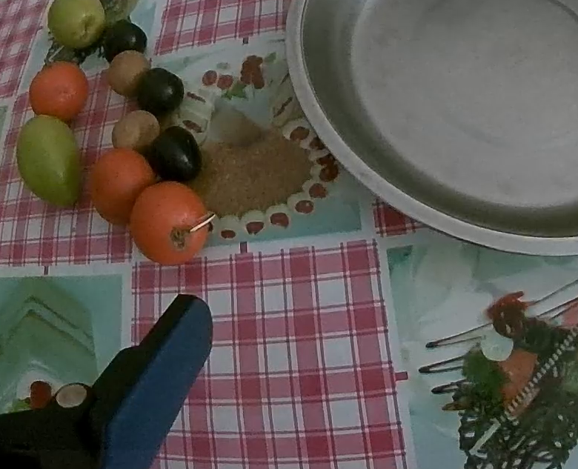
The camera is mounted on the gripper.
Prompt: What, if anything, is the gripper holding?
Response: The gripper does not appear to be holding anything.

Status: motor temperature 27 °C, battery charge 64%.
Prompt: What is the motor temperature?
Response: 27 °C

Prompt: Compared with the point at 250,341, is the point at 95,38 closer to the camera?
Response: Nope.

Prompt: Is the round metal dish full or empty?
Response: The visible part of the round metal dish is empty.

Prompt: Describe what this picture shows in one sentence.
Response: A round metal dish and a cluster of small fruit-like items sit on a checked, food-patterned tablecloth, with a dark gripper finger at the lower left.

